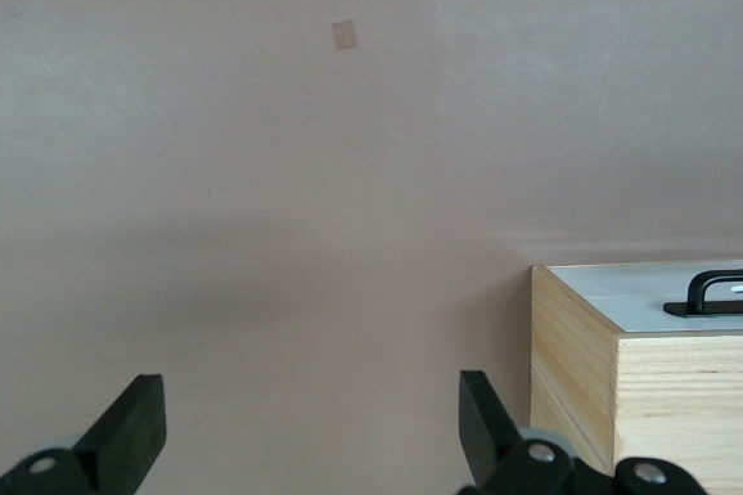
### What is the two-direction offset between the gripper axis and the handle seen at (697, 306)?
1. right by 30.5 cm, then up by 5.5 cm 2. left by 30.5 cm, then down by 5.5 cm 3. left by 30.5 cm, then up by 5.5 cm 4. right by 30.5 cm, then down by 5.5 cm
4

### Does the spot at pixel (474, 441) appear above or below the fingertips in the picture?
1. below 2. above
1

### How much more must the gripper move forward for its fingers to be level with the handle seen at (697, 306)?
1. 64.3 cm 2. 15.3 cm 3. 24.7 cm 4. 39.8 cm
3

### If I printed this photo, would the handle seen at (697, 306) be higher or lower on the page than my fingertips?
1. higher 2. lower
1

